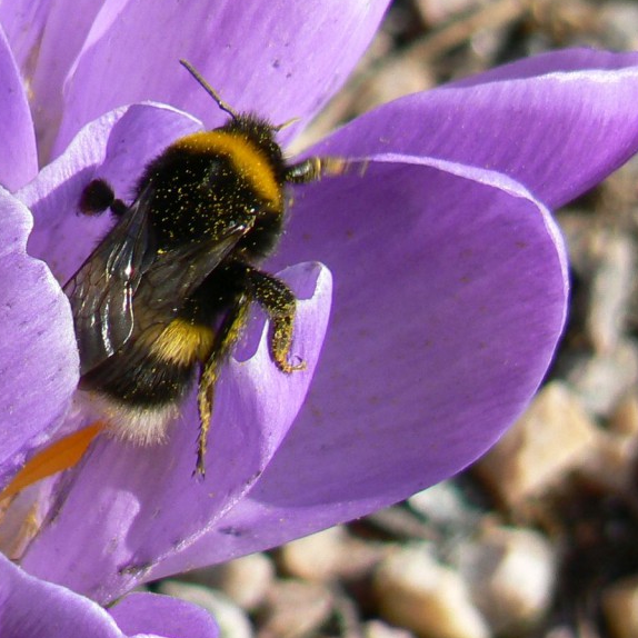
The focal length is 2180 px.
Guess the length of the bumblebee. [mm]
about 20 mm

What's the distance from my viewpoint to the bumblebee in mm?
about 130 mm

